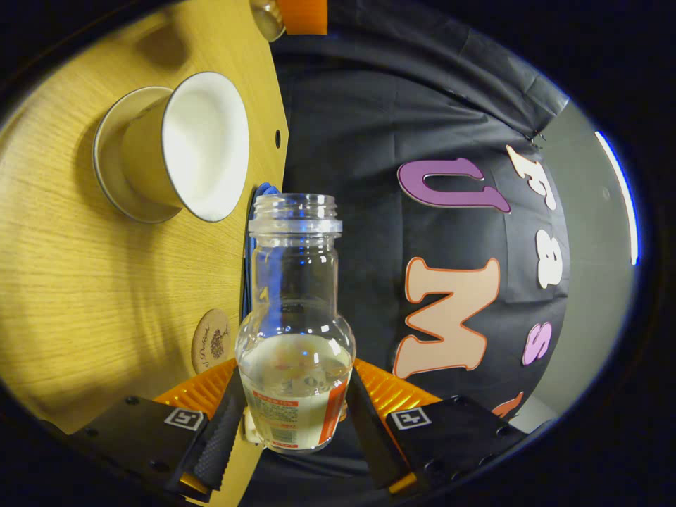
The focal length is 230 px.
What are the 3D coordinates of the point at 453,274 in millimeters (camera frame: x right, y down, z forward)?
(296, 58, 512)

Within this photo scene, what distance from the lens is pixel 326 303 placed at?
9.2 cm

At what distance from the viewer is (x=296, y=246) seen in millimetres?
84

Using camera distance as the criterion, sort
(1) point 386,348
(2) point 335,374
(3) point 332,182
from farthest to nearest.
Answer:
(3) point 332,182 → (1) point 386,348 → (2) point 335,374

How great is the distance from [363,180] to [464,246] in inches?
13.14

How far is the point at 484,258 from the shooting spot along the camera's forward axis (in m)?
0.53

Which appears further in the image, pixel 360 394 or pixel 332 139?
pixel 332 139

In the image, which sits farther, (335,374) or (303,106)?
(303,106)

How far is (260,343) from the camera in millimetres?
83

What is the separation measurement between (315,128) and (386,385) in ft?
2.33

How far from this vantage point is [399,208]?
0.55m

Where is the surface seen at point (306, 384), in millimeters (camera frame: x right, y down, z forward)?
(-10, 60, 77)

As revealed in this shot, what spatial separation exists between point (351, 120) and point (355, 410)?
75.4 cm

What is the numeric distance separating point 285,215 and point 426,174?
2.015ft

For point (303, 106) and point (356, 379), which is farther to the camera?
point (303, 106)

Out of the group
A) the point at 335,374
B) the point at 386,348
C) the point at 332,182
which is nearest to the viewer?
the point at 335,374

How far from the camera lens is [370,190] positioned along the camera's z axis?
56.3cm

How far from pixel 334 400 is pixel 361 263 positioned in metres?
0.44

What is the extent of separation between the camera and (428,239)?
53.6 cm

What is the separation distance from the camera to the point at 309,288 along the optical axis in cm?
8.8

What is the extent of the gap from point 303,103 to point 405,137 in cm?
35.3

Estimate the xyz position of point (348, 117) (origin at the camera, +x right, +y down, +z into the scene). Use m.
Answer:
(0.054, -0.486, 0.593)

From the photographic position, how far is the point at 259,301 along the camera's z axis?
0.291ft
